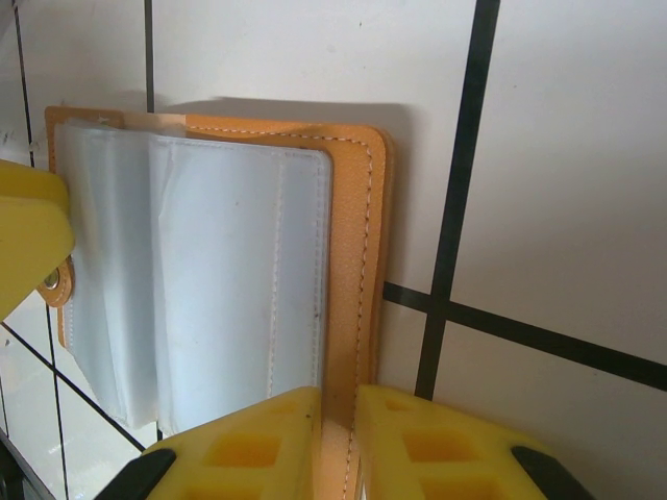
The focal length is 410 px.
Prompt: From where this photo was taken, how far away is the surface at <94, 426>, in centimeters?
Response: 19.5 cm

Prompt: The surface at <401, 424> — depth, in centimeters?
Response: 7.1 cm

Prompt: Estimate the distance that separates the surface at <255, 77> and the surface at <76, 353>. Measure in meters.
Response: 0.131 m

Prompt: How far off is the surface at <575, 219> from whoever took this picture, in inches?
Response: 2.5 in

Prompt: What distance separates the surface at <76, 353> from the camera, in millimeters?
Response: 160 mm

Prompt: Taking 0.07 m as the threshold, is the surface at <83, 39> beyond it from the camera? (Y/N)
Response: Y

